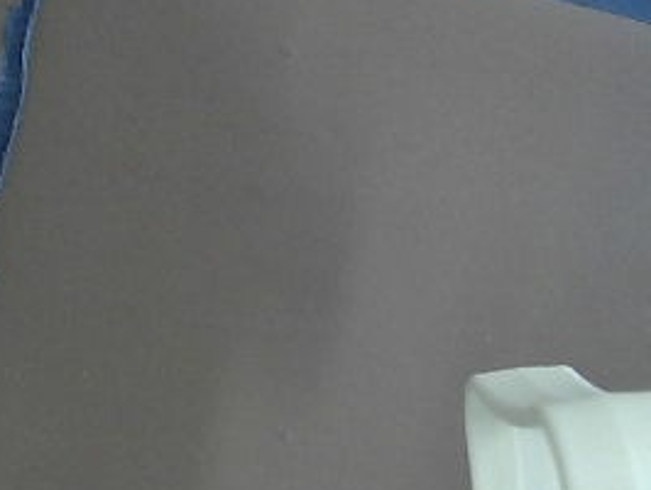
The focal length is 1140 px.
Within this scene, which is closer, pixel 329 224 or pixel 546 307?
pixel 329 224

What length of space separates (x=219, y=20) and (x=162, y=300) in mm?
88

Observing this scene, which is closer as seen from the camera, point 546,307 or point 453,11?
point 453,11

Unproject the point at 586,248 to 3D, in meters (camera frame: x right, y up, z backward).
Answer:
(0.090, -0.001, -0.396)

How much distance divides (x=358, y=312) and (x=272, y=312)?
0.029m

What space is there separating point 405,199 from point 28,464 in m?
0.148

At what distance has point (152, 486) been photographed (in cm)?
36.8

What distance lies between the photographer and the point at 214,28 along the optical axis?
35.0 cm

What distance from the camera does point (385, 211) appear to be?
0.374 meters

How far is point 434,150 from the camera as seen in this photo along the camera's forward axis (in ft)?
1.231

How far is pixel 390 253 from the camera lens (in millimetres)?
377

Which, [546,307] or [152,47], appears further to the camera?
[546,307]

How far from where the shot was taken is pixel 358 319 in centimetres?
37.8

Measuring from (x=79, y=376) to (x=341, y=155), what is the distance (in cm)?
10.9

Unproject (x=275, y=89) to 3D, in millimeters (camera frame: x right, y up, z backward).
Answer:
(-16, 48, -358)

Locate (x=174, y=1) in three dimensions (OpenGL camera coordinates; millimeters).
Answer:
(-45, 73, -345)

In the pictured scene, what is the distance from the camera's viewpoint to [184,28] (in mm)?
347

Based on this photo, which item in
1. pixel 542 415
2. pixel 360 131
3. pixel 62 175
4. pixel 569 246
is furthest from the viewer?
pixel 569 246

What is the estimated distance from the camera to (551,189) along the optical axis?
1.276 feet

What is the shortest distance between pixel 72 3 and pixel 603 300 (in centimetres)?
20.4

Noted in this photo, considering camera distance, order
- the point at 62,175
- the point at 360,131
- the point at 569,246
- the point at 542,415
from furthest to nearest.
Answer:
the point at 569,246, the point at 360,131, the point at 62,175, the point at 542,415

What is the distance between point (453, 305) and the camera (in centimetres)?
38.6

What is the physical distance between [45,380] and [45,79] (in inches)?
3.65
